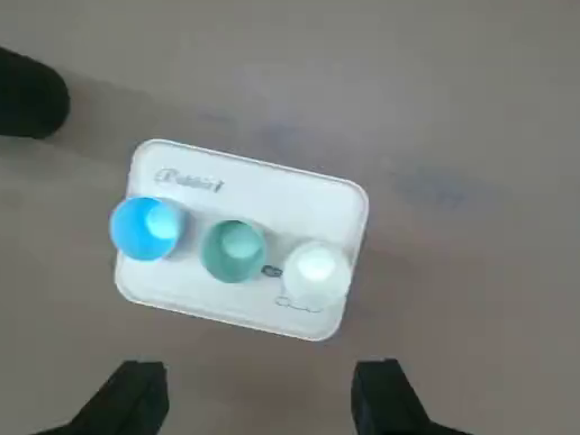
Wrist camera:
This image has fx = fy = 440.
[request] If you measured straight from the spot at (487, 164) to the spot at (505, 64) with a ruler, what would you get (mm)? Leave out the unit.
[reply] 123
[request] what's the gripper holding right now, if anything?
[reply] nothing
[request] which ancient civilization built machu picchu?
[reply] the inca
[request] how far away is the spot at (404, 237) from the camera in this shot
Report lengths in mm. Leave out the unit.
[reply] 571
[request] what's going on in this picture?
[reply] three cups sit in a row on a white tray on a plain brownish surface, with dark gripper fingers at the bottom edge and a dark rounded object at the left.
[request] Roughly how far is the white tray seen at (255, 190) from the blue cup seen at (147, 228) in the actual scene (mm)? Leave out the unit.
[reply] 148
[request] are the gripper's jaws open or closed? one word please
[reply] open
